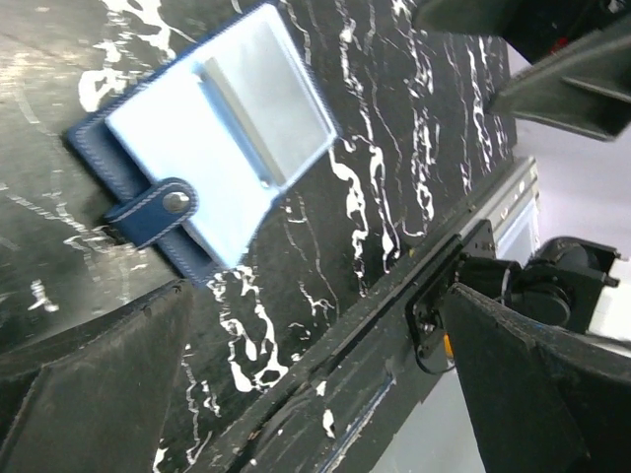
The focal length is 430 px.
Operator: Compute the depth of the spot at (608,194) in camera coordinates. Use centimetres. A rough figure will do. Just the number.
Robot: 60
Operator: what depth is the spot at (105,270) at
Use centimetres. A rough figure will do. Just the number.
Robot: 21
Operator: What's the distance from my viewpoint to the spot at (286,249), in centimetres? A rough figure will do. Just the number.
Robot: 29
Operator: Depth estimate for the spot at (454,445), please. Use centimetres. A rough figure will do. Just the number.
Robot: 51
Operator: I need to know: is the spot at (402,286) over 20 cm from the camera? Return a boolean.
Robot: True
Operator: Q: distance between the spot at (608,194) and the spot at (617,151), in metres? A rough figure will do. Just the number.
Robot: 0.07
